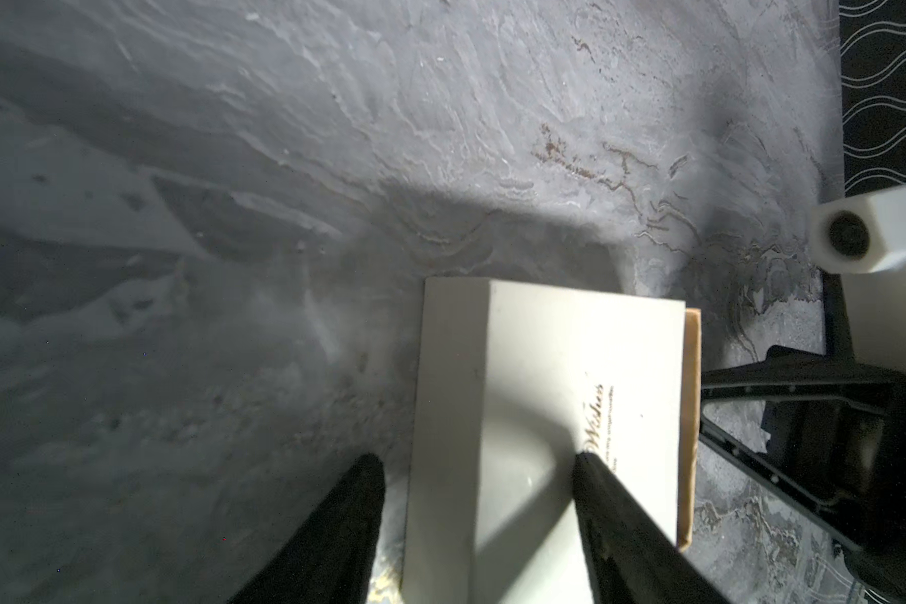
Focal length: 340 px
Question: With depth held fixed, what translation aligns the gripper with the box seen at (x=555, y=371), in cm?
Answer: 2.0 centimeters right and 2.8 centimeters up should do it.

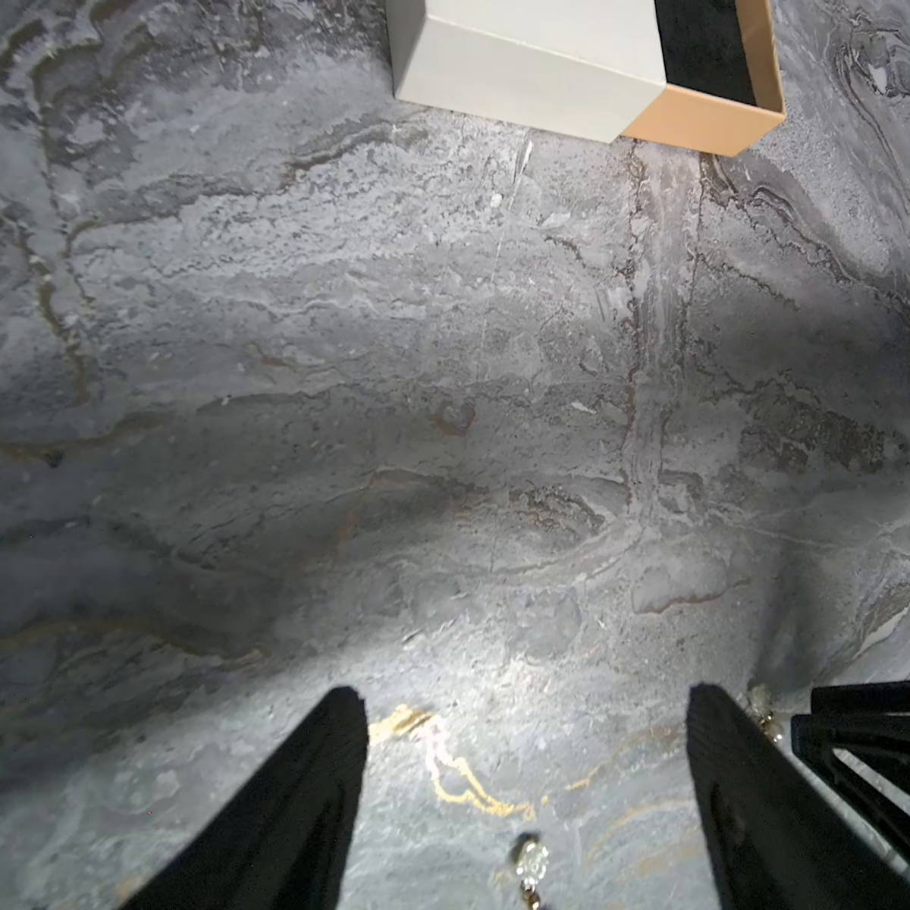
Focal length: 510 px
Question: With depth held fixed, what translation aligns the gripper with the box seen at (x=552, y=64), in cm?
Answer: 0.8 centimeters right and 11.3 centimeters up should do it.

